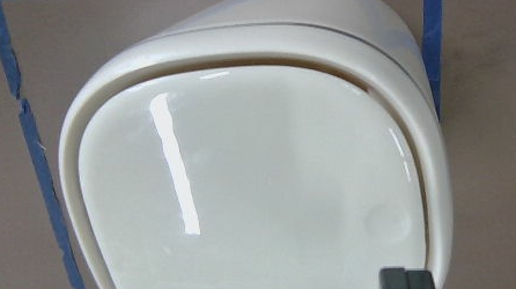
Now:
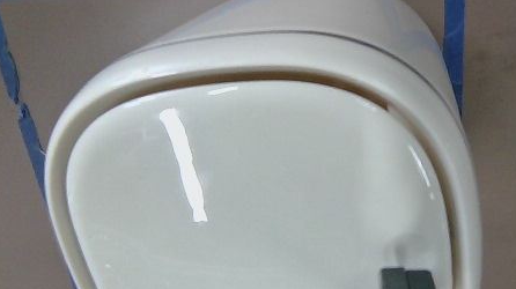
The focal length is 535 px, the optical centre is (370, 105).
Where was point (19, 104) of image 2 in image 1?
[20, 99]
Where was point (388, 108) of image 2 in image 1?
[368, 90]
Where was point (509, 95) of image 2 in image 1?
[483, 91]
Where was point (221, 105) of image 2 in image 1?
[221, 87]
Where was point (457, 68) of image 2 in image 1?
[435, 66]
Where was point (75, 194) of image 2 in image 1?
[87, 169]
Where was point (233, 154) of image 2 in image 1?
[231, 131]
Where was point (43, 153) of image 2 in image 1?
[42, 145]
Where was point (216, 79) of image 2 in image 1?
[217, 64]
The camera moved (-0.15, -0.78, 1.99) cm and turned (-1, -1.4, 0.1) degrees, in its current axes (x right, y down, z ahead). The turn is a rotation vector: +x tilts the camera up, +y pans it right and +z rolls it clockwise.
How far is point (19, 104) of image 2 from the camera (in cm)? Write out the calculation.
In image 1: (20, 99)
Lens distortion: small
Without the rotation = (20, 99) rotated by (1, 1.4, -0.1) degrees = (38, 90)
Disparity in x = 38 - 19 = 19 px
Pixels from centre = 38 - 370 = -332 px
Depth = (focal length × move right - pixels from centre × move ahead) / disparity = (535 × (-0.15) - (-332) × 1.99) / 19 = (-80.25 - (-660.68)) / 19 = 580.43 / 19 = 30.5 cm
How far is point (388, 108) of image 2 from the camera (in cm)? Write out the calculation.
In image 1: (368, 90)
Lens distortion: small
Without the rotation = (368, 90) rotated by (1, 1.4, -0.1) degrees = (381, 81)
Disparity in y = 81 - 108 = -27 px
Pixels from centre = 81 - 105 = -24 px
Depth = (focal length × move down - pixels from centre × move ahead) / disparity = (535 × (-0.78) - (-24) × 1.99) / (-27) = (-417.3 - (-47.76)) / (-27) = -369.54 / (-27) = 13.7 cm
